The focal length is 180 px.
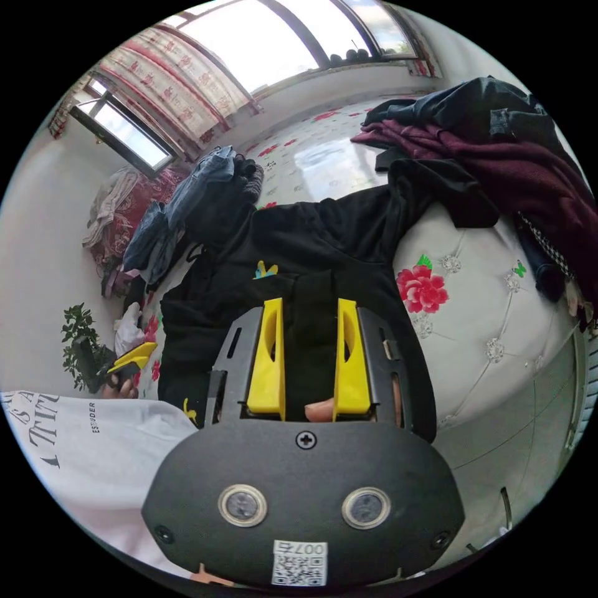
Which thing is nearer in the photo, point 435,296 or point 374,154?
point 435,296

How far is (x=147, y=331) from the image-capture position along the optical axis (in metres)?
0.657

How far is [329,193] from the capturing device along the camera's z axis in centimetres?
42.0

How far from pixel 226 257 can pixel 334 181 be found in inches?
15.43

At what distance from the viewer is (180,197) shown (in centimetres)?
52.8

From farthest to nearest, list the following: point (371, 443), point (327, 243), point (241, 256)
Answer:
1. point (241, 256)
2. point (327, 243)
3. point (371, 443)

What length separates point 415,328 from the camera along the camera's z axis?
0.218m

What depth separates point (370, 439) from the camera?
0.042 metres

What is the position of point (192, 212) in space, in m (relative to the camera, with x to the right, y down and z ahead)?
(-0.423, -0.373, 0.574)

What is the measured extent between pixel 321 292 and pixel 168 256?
830 mm

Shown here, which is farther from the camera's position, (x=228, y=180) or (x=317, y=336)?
(x=228, y=180)

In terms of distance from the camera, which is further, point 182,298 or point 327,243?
point 182,298

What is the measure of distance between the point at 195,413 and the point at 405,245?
553 millimetres

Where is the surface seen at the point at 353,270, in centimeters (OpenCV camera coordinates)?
(9.3, -5.8, 27.9)

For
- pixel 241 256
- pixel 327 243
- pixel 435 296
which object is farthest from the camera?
pixel 241 256

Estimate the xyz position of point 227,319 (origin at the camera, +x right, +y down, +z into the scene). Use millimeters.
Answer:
(-155, 32, 372)

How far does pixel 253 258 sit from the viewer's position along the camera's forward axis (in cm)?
42.3

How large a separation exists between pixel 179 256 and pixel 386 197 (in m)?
0.907

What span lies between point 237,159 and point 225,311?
2.007ft

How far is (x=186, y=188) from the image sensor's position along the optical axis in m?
0.511

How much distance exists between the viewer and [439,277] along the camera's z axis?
225 mm

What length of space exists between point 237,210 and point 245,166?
24.8cm

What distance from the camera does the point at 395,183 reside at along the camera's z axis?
0.895ft
